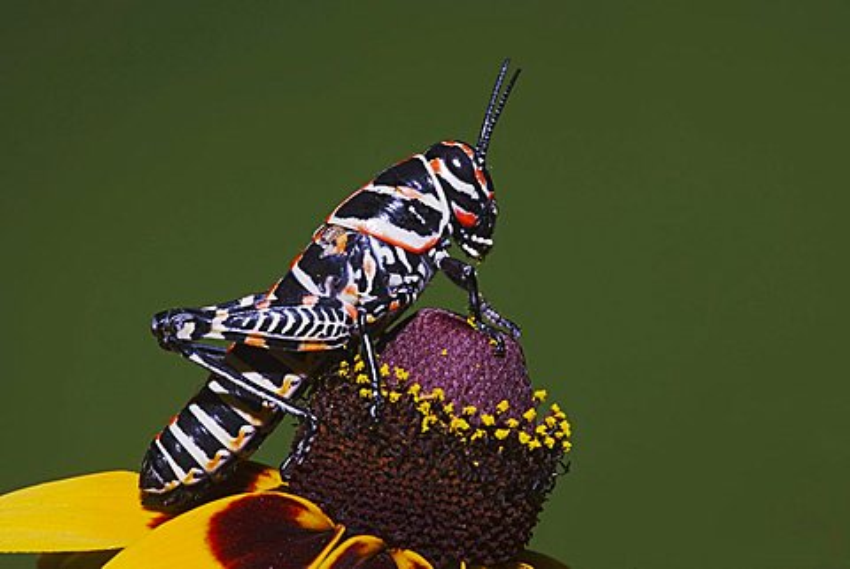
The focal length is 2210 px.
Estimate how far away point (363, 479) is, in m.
0.122
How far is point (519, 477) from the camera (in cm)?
12.4
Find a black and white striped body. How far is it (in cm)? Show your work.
Position in the image: (324, 309)
Opposite edges: (140, 479), (512, 82)
Apparent span = sqrt((512 - 140)^2 + (479 - 82)^2) = 544 px
Real span: about 3.0 cm
Depth = focal length * real span / apparent span = 2210 * 3.0 / 544 = 12.2 cm
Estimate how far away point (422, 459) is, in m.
0.122
